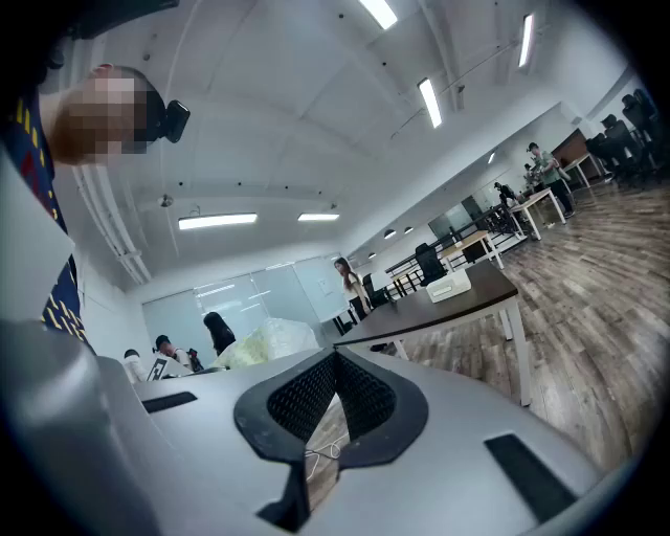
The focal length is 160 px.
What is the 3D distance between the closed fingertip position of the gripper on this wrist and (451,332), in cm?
216.7

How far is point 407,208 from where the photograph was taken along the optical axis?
12.659ft

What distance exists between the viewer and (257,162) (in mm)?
2316

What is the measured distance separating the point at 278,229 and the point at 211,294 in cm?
227.3

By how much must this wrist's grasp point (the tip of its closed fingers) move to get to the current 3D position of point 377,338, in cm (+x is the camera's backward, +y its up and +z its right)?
(-80.2, -37.2, 25.8)

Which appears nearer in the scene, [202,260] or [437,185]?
[202,260]

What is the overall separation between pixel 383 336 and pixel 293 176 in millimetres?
3414

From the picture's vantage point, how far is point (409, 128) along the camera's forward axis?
2801mm

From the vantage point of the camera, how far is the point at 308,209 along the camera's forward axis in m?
4.108

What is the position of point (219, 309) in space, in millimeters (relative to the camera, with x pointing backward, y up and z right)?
(-2565, -761, -2219)

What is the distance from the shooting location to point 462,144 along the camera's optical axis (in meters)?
2.597

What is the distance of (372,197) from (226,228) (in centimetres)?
396.7

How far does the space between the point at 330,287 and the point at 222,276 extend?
273.7 centimetres

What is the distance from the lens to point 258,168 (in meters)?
2.417

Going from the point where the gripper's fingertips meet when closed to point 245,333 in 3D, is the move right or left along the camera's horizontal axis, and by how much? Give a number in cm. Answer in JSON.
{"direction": "left", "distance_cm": 172.4}

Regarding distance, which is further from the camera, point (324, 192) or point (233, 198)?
point (324, 192)

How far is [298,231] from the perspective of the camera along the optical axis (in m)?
4.495

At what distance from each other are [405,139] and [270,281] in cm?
478.4

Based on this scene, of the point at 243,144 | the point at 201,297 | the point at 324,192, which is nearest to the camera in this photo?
the point at 243,144

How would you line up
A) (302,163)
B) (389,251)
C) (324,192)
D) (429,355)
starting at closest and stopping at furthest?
(429,355) < (302,163) < (324,192) < (389,251)

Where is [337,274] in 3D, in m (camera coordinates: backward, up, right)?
(-4.901, -0.172, 0.040)

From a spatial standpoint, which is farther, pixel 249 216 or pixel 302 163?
pixel 302 163

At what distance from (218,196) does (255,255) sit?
1568 mm

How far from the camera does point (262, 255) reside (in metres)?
3.597

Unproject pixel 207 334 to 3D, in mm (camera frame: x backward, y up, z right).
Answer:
(-2298, -1186, -2336)

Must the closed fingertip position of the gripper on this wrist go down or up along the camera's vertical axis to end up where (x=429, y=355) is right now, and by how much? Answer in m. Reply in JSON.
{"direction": "down", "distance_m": 0.901}

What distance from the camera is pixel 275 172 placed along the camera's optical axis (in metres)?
2.709
